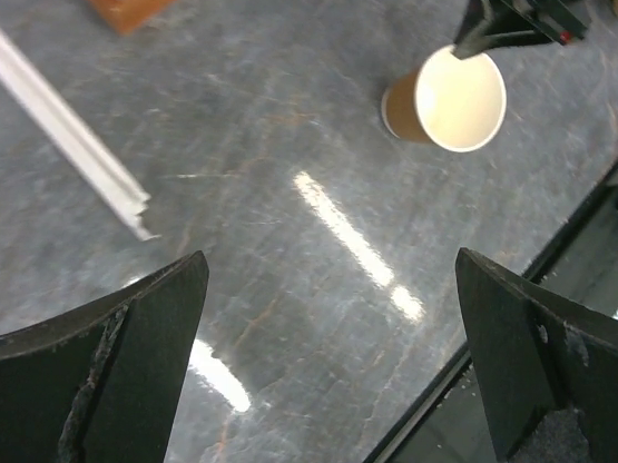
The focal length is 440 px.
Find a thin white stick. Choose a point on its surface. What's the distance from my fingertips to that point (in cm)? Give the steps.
Where the fingertips would meet: at (330, 262), depth ≈ 14.9 cm
Thin white stick: at (72, 136), depth ≈ 34.7 cm
Ahead = object depth - fingertip depth = 34.7 - 14.9 = 19.8 cm
Right of the fingertips ≈ -20.9 cm
Down from the fingertips ≈ -7.6 cm
Distance = √(ahead² + right² + down²) = √(19.8² + (-20.9)² + (-7.6)²) = 29.8 cm
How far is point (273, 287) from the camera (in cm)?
40.2
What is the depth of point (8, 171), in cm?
33.4
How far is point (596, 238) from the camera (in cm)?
54.0
